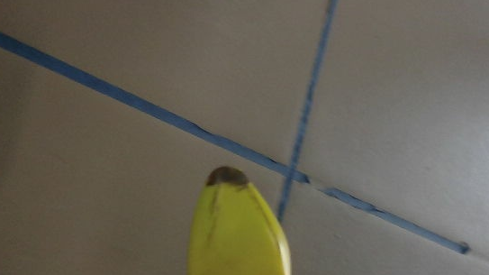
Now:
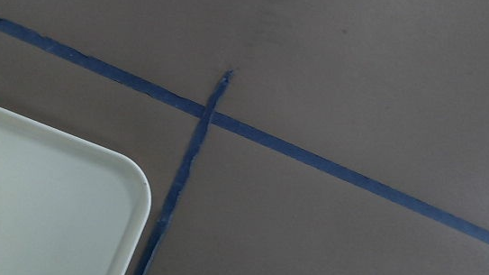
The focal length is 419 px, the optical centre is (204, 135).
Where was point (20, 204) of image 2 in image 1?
out of view
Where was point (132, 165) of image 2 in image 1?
out of view
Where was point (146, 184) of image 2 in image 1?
out of view
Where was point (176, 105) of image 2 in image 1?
out of view
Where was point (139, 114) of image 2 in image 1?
out of view
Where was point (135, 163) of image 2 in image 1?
out of view
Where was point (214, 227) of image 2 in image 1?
out of view
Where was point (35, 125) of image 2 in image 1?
out of view
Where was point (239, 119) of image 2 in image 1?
out of view
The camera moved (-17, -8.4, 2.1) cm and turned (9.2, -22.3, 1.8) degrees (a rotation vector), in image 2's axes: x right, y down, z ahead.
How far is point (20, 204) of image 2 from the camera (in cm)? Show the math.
Same point in image 1: out of view, so can't triangulate
Estimated depth ≈ 28.5 cm
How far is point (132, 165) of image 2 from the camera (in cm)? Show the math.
Same point in image 1: out of view, so can't triangulate
Estimated depth ≈ 29.3 cm
